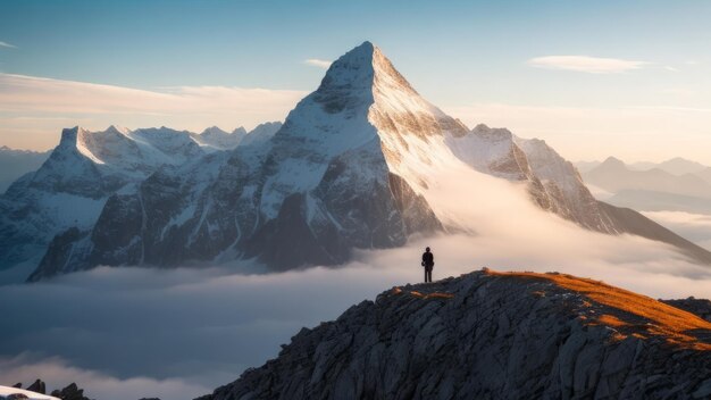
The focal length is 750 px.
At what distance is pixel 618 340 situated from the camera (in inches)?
1671

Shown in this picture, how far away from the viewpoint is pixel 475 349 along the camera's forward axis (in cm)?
5153

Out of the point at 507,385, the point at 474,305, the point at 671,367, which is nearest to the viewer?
the point at 671,367

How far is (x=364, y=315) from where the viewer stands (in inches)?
2554

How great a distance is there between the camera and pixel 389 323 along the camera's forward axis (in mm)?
60000

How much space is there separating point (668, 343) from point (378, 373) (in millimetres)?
21829

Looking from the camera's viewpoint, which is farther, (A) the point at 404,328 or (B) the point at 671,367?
(A) the point at 404,328

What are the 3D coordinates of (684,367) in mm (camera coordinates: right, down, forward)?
(16961, 8642, 38500)

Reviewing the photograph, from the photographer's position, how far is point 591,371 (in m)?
42.1

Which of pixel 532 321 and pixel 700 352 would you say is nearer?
pixel 700 352

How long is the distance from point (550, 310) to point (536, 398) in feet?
22.6

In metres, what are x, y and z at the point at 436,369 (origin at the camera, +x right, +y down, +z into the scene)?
(5.71, 11.93, 52.44)

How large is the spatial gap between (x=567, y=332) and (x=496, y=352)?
18.0 feet

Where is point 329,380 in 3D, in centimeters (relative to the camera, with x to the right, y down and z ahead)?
(-200, 1409, 5841)

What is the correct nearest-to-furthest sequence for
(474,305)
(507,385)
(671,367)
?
(671,367), (507,385), (474,305)

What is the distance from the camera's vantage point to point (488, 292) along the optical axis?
56.9 metres

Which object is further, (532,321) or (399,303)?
(399,303)

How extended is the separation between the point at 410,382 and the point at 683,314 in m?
20.2

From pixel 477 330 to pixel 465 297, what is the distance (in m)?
5.06

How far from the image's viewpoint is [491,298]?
5597 cm

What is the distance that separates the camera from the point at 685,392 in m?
36.8

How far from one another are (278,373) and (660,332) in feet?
107

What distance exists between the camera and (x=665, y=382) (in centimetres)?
3825
